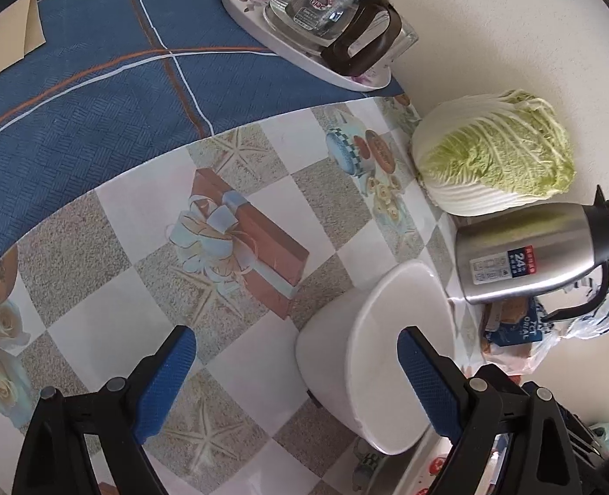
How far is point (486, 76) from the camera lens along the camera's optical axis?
273 millimetres

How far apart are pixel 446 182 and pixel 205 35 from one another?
28.9 cm

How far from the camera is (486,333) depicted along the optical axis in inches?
13.61

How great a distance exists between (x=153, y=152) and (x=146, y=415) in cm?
13.7

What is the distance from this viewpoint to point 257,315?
0.152 meters

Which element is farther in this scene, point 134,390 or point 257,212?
point 257,212

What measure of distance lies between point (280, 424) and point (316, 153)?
20.2 centimetres

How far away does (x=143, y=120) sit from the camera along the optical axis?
0.432 feet

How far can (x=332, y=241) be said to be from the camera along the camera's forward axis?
200 mm

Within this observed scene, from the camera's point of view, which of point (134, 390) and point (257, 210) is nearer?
point (134, 390)

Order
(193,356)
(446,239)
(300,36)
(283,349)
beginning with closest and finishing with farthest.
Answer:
(193,356)
(283,349)
(300,36)
(446,239)

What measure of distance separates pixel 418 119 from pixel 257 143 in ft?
1.063

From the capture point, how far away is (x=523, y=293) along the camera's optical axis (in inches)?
10.93

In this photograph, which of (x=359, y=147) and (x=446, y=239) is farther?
(x=446, y=239)

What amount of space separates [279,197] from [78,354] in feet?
0.517

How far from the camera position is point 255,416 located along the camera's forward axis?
0.135 meters

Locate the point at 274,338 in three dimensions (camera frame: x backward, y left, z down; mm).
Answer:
(-156, 18, 55)

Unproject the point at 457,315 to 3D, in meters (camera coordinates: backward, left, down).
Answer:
(-0.307, -0.206, 0.089)

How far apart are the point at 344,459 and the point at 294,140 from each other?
0.258m

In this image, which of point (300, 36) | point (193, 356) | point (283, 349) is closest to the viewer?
point (193, 356)

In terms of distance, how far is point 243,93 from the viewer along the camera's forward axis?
18.1cm

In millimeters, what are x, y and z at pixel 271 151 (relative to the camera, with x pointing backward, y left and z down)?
(-184, 23, -69)

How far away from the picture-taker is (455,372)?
74mm
